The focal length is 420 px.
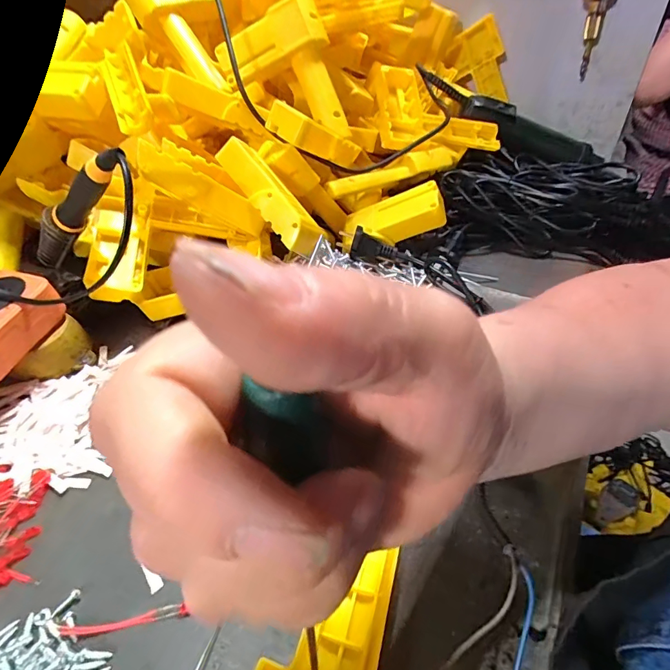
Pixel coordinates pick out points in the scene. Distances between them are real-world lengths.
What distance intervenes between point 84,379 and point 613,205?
1.891 feet

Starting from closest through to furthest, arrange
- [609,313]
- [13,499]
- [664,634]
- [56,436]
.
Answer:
1. [664,634]
2. [609,313]
3. [13,499]
4. [56,436]

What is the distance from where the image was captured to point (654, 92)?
874mm

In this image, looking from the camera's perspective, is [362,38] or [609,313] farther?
[362,38]

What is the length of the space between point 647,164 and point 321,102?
1.047 meters

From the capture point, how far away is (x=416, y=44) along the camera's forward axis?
0.562m

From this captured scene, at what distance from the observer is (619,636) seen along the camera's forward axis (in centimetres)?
18.6

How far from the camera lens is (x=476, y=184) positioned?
19.26 inches

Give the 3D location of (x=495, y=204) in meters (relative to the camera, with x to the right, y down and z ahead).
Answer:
(0.186, -0.151, 0.485)

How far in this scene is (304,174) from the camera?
1.369 ft

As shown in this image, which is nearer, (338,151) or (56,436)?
(56,436)

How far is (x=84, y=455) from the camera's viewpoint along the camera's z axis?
0.920 feet

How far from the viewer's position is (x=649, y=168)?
107.5cm

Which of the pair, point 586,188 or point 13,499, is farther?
point 586,188

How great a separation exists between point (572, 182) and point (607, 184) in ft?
0.144

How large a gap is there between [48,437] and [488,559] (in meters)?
0.288

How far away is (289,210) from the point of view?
0.355 metres

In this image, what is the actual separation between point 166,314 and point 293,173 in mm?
182

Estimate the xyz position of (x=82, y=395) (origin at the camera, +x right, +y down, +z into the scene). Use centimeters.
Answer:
(-18.9, 4.6, 31.3)

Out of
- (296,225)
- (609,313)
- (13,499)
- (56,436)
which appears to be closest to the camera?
(609,313)

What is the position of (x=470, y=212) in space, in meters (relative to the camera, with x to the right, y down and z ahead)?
(0.157, -0.142, 0.485)

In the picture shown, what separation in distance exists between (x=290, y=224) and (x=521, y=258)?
0.277 m

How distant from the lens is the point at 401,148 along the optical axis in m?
0.493
